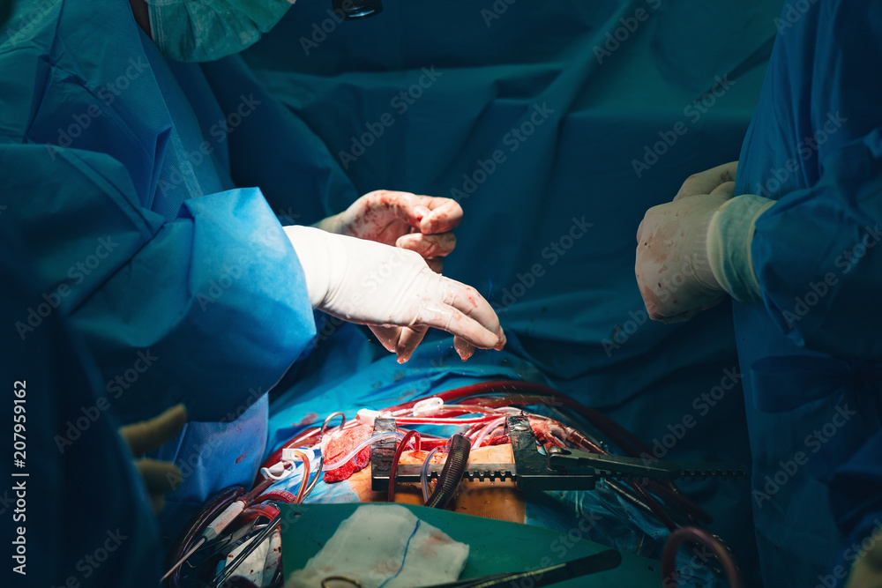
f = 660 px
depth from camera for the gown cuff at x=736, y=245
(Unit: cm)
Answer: Approx. 46.9 centimetres.
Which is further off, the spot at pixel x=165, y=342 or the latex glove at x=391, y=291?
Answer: The latex glove at x=391, y=291.
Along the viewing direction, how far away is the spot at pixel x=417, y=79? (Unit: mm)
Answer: Approx. 722 millimetres.
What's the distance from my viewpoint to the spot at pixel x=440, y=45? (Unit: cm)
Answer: Approx. 71.3 centimetres.
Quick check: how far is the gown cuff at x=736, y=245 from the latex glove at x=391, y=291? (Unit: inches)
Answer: Approx. 11.8 inches.
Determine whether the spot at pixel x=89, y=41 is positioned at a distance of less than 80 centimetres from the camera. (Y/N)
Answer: Y.
